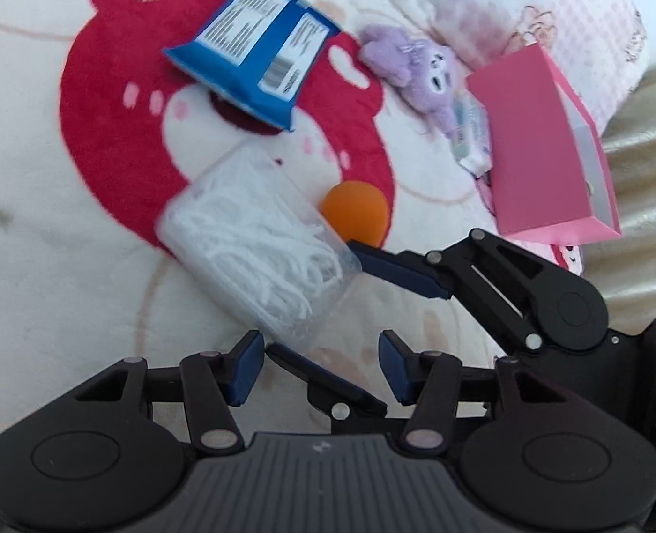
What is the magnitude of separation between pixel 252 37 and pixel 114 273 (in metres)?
0.142

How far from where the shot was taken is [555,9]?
297mm

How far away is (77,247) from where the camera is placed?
11.4 centimetres

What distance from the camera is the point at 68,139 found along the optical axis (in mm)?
115

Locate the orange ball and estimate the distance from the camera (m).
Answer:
(356,211), 0.186 m

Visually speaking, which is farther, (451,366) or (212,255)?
(212,255)

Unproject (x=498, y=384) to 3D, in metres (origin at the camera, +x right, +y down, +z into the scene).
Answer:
(0.043, 0.030, 0.078)

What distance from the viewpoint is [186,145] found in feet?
0.501

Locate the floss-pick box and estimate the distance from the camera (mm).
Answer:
(256, 244), 145 mm

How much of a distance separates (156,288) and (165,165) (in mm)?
57

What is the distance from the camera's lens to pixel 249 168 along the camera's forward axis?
0.493ft

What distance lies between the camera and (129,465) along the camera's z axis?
0.155 ft

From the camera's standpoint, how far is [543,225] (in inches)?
11.22

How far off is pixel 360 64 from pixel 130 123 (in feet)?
0.604

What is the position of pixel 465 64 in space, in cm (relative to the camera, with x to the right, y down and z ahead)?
(16.8, -24.3, 35.0)

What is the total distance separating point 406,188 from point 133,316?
0.201m

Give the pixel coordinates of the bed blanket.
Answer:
(35, 202)

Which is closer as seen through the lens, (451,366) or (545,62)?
(451,366)

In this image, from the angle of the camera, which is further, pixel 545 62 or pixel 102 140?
pixel 545 62

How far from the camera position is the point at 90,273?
0.116 meters
